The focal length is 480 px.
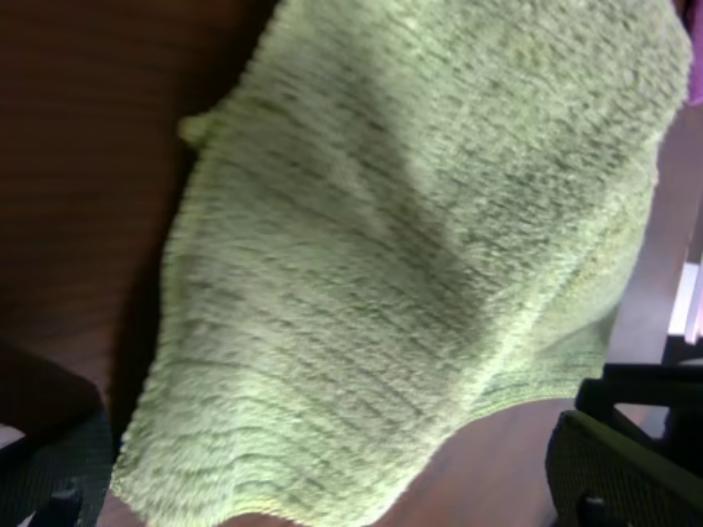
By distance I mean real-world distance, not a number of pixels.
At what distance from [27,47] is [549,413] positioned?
386mm

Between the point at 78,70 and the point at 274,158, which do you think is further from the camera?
the point at 274,158

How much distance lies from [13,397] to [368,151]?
84 mm

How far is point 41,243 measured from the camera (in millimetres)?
79

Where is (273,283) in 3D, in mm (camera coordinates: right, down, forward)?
(-18, 5, 110)

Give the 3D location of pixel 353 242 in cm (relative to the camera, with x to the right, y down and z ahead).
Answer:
(0.0, -0.5, 11.2)

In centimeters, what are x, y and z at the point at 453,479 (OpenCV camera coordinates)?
(5.3, 11.3, 25.0)

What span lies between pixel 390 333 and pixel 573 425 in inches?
1.81

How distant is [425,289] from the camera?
0.118 metres

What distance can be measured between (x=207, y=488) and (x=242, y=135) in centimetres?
8.4

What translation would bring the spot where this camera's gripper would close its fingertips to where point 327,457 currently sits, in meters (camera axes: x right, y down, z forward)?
(0.000, 0.019, 0.034)

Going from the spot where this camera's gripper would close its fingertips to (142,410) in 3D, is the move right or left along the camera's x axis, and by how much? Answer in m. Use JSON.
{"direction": "left", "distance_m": 0.039}

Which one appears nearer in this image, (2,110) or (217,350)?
(2,110)

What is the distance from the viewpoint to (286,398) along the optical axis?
0.120 meters

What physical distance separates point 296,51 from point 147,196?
0.042m

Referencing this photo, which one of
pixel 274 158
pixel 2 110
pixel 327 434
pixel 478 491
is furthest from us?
pixel 478 491

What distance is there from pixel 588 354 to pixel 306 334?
200 mm

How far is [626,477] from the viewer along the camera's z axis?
74 millimetres

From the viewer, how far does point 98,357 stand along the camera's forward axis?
91mm

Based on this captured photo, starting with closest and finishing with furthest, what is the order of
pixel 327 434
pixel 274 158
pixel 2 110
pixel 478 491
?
pixel 2 110, pixel 274 158, pixel 327 434, pixel 478 491

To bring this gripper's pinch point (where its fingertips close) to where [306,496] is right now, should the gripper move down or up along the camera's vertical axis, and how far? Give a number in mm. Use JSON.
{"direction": "down", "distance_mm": 31}

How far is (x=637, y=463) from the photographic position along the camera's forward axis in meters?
0.073

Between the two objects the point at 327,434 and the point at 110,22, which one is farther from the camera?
the point at 327,434

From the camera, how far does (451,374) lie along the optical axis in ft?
0.412

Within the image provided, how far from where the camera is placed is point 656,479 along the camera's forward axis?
0.223ft

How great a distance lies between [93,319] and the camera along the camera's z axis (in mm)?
89

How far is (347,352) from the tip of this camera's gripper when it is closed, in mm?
28
